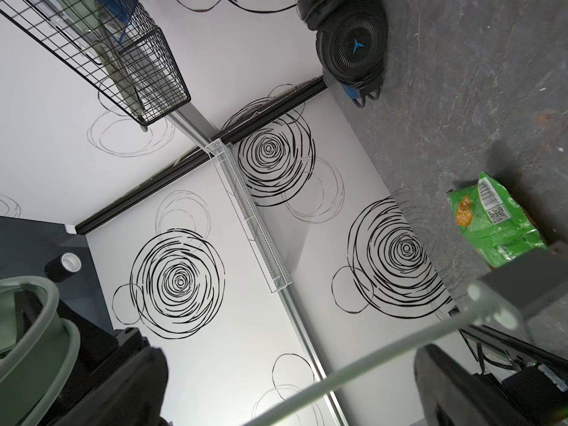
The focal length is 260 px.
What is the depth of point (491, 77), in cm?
26.3
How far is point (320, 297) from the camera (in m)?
0.764
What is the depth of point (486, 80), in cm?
27.0
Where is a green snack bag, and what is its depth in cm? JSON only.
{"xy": [498, 229], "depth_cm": 29.3}
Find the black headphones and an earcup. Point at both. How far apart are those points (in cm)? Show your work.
Black headphones: pixel (341, 10), depth ≈ 35.6 cm
Earcup: pixel (351, 36), depth ≈ 36.6 cm
Difference in the image plane ≈ 3.2 cm
Depth difference = 36.6 - 35.6 = 1.0 cm
Straight-line distance = sqrt(difference in the image plane^2 + depth difference^2) = sqrt(3.2^2 + 1.0^2) = 3.4 cm
